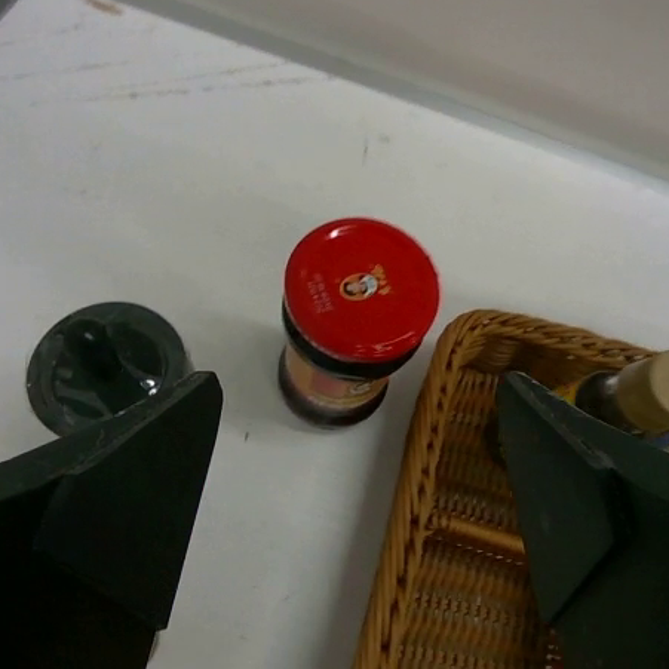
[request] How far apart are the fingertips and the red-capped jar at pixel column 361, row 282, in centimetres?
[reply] 9.7 cm
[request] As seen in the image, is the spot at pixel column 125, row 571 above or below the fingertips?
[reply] below
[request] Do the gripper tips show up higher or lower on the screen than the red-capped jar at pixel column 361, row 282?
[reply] lower
